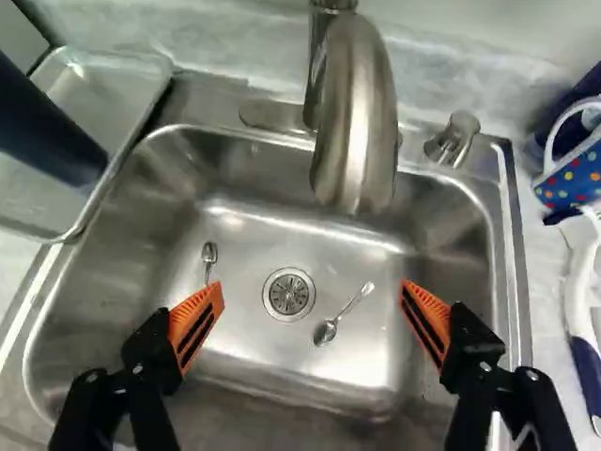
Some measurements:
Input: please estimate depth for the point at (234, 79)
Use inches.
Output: 15 in
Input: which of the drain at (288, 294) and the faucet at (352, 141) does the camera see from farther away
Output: The drain
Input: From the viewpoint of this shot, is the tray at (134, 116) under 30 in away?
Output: Yes
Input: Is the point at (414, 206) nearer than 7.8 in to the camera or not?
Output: No
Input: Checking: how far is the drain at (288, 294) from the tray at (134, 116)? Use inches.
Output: 16 in
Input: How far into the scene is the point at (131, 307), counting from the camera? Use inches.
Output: 15 in
